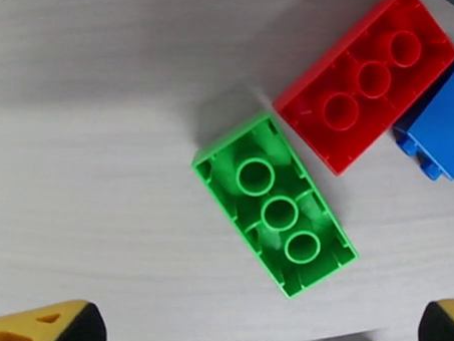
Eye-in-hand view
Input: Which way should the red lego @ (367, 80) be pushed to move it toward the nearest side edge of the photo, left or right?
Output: Right
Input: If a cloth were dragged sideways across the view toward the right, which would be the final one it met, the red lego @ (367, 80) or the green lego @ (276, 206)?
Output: The red lego
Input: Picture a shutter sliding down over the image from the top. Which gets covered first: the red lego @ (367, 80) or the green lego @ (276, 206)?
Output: The red lego
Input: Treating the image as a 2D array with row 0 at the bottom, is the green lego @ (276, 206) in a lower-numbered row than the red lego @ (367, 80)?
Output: Yes
